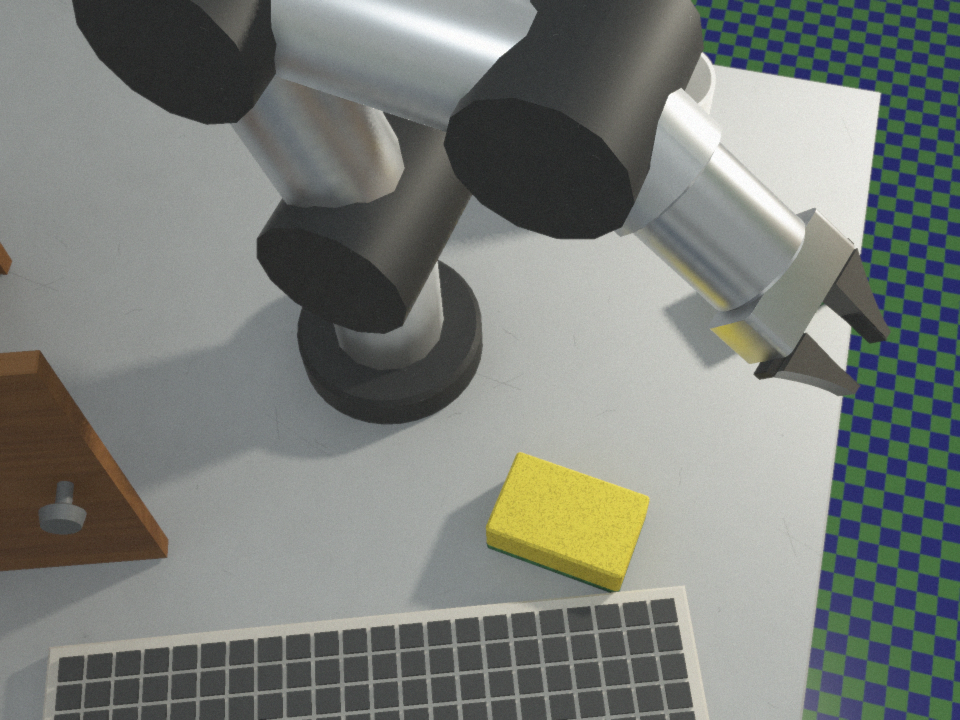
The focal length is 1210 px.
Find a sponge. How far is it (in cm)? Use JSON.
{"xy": [567, 522], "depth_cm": 82.6}
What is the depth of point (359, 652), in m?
0.806
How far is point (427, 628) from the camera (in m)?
0.811
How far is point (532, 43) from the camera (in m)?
0.610
